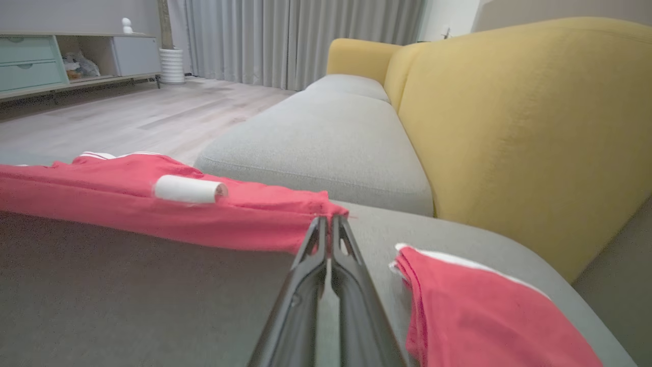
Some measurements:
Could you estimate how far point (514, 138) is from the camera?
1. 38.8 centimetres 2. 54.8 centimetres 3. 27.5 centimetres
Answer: 1
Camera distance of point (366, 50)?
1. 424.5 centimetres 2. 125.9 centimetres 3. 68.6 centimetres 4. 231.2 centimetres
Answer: 4
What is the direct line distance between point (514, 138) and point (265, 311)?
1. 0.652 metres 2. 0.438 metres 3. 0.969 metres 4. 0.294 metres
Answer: 2
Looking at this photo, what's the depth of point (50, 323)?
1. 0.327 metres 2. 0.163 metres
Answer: 2
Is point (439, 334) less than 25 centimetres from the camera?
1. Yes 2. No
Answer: 1
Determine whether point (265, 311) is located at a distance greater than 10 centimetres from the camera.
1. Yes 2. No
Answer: 1
